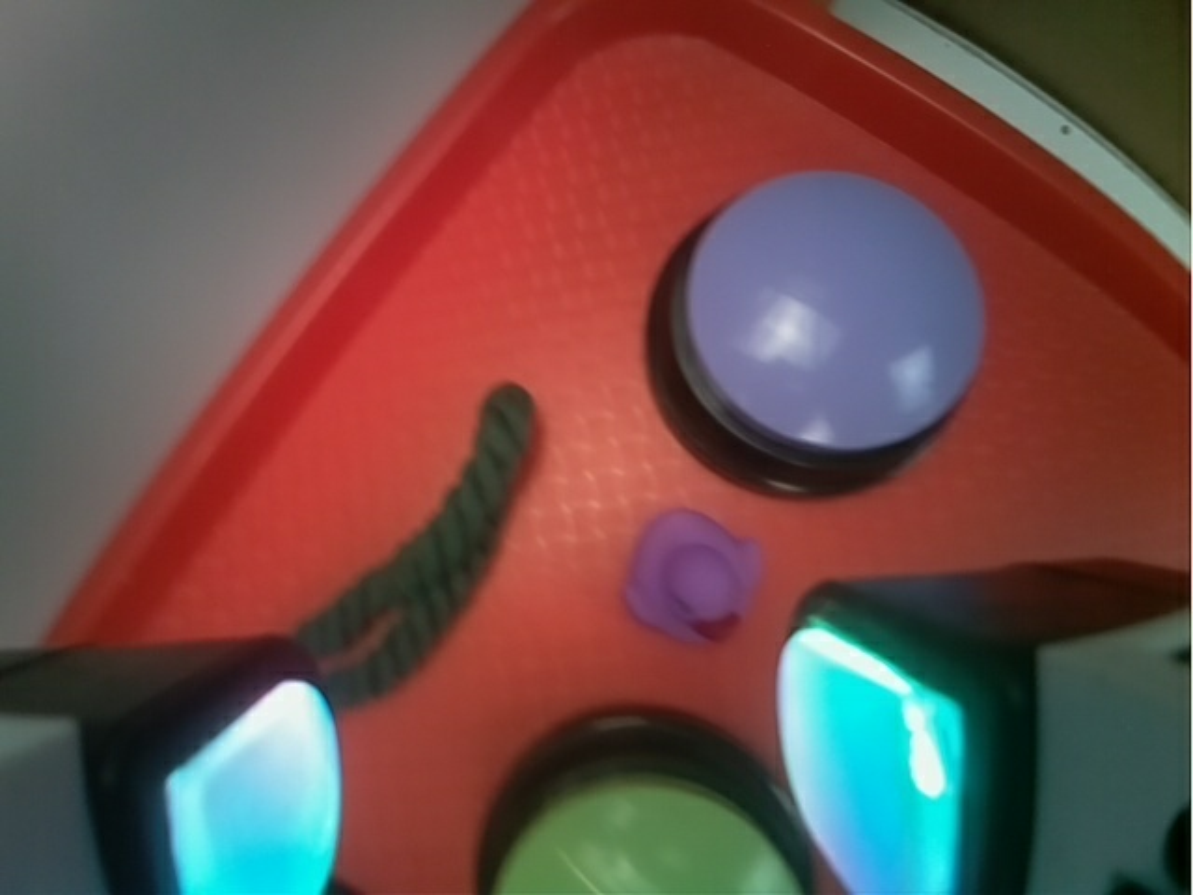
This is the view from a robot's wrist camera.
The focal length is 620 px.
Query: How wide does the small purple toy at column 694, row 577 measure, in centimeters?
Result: 3.1 cm
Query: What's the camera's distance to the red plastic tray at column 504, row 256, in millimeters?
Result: 183 mm
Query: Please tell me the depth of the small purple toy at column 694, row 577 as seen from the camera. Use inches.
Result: 5.8 in
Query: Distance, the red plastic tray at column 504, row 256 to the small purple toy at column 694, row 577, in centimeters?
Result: 10.8 cm
